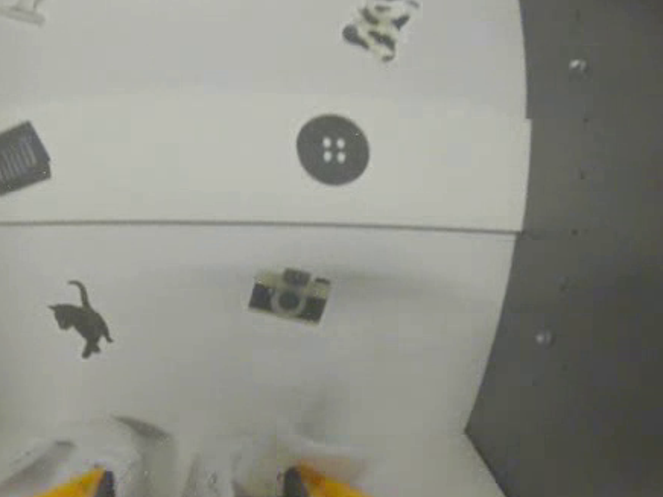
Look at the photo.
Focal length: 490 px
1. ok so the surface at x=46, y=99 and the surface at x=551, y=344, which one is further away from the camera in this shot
the surface at x=551, y=344
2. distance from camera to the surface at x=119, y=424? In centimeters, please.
25.9 cm
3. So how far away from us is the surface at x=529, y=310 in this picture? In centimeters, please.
26.8 cm
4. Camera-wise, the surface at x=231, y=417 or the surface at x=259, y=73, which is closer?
the surface at x=259, y=73
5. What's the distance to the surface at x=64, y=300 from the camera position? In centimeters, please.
23.8 cm
